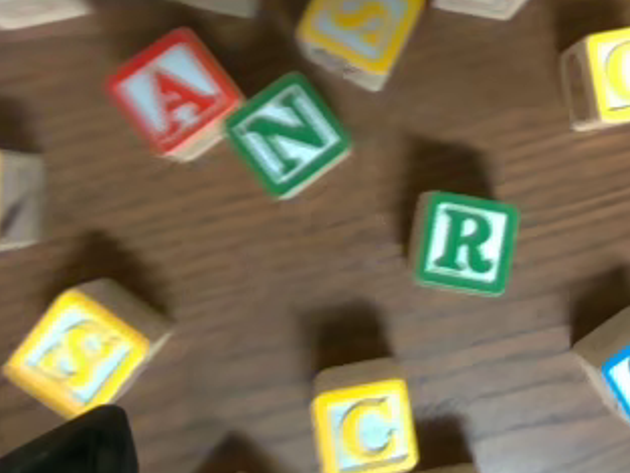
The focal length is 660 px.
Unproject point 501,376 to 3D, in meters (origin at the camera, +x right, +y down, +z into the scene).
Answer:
(0.069, 0.052, 0.237)

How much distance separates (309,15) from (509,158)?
88mm

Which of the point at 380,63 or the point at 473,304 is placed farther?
the point at 473,304

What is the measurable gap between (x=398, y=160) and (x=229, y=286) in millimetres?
74

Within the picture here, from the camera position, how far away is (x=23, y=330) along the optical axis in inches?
9.62

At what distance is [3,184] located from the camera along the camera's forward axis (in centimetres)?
21.6

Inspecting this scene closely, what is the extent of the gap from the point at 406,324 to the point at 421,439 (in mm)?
43

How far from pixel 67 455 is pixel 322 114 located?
0.14 m

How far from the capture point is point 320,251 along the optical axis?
238 millimetres

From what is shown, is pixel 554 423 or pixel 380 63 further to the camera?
pixel 554 423

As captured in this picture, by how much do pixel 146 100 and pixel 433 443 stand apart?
0.15 m

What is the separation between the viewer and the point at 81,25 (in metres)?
0.24

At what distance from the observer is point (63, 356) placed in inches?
8.36

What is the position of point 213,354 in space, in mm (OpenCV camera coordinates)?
(-34, 41, 242)

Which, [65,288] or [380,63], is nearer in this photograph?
[380,63]

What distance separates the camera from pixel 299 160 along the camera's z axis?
207mm

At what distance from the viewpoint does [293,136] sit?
0.21m

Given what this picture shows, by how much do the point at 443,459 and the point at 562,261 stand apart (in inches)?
3.36

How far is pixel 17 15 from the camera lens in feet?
0.74

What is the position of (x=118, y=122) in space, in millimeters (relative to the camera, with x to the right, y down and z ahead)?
(-65, -39, 239)

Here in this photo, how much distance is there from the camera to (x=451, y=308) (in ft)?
0.78
